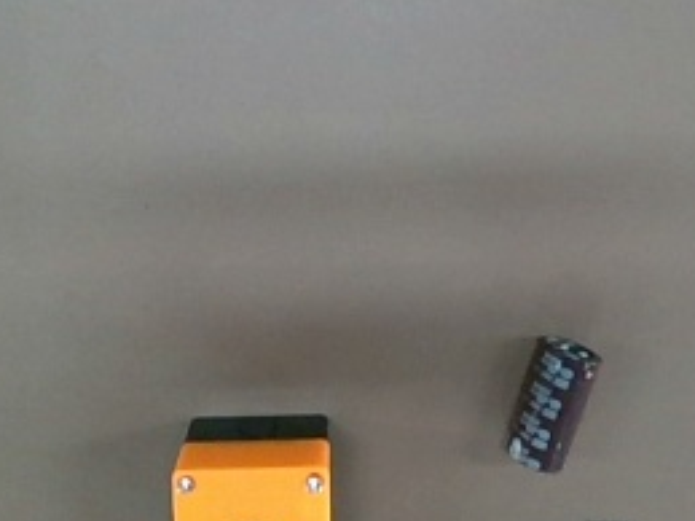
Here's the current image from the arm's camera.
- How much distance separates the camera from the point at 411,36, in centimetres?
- 49.3 centimetres
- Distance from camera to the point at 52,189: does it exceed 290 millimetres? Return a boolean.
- True
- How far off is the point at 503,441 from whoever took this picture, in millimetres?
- 548 millimetres
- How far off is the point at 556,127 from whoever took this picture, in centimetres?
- 50.6 centimetres
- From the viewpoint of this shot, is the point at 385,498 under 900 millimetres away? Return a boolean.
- True
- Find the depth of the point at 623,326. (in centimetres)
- 53.3 centimetres
